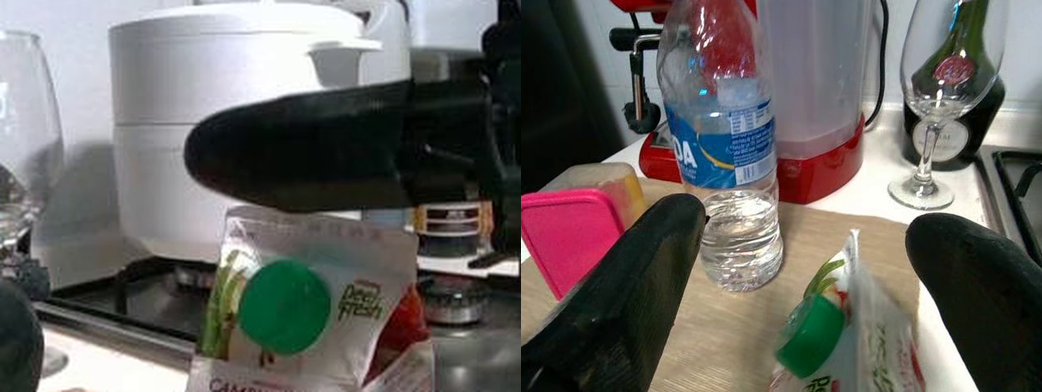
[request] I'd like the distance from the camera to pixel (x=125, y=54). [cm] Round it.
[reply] About 50 cm.
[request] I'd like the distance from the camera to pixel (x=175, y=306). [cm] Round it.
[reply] About 52 cm.
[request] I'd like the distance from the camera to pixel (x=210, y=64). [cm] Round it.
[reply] About 48 cm.
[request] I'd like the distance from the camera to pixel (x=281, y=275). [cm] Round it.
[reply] About 23 cm.
